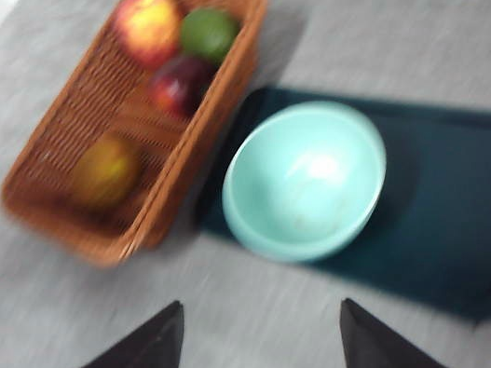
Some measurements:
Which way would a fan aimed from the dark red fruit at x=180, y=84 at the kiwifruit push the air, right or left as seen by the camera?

Left.

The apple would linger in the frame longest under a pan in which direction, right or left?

Left.

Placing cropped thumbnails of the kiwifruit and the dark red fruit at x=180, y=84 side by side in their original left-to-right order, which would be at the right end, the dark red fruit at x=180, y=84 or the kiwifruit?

The dark red fruit.

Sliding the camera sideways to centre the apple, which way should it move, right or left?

Left.

